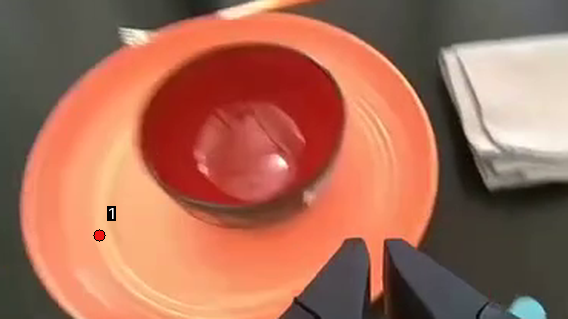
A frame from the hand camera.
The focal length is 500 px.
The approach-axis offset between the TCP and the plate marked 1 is 17.6 centimetres.
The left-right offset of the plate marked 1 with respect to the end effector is 15.4 centimetres left.
